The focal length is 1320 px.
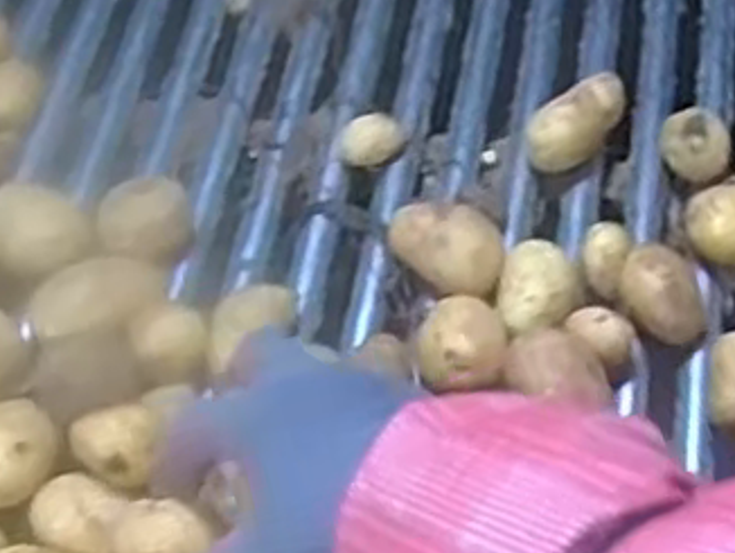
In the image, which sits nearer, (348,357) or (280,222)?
(348,357)

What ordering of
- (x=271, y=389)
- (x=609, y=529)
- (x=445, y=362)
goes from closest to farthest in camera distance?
(x=609, y=529), (x=271, y=389), (x=445, y=362)

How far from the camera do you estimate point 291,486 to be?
1.426 ft

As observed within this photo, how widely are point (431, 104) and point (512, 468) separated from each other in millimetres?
343

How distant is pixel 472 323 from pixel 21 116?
265 millimetres

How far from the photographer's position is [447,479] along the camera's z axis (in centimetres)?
38.3

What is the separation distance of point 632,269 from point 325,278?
143mm

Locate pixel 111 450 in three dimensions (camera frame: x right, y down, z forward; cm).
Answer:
(-10.3, 7.0, 53.1)

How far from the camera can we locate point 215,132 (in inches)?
26.90

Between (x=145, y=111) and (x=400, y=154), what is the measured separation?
13.6cm

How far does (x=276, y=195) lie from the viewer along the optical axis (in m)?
0.659

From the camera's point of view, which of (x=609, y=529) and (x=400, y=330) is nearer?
(x=609, y=529)

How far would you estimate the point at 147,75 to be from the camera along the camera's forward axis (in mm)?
704

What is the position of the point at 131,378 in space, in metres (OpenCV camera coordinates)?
(-0.100, 0.043, 0.562)

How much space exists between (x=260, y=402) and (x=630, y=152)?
0.304m

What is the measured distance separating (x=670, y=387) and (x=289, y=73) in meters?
0.258

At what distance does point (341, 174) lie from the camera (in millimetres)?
663

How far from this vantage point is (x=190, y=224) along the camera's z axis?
2.061ft

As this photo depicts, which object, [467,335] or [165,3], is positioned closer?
[467,335]

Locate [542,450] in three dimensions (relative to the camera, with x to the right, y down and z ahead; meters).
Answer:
(0.051, 0.051, 0.382)

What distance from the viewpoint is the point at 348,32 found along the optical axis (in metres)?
0.716

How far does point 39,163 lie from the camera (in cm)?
66.8

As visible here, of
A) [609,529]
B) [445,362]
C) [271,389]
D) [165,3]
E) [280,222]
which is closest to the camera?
[609,529]
